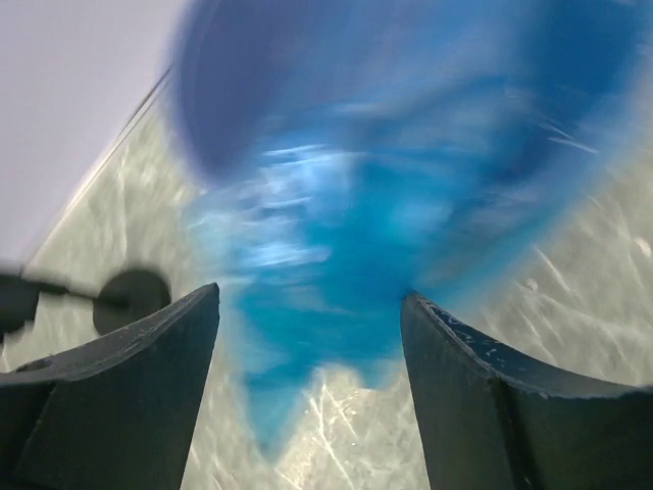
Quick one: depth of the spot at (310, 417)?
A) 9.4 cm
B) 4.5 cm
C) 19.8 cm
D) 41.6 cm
D) 41.6 cm
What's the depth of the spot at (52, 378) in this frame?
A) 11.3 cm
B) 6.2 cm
B) 6.2 cm
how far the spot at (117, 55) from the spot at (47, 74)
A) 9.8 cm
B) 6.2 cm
A) 9.8 cm
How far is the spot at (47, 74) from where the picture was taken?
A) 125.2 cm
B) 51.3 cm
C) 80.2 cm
B) 51.3 cm
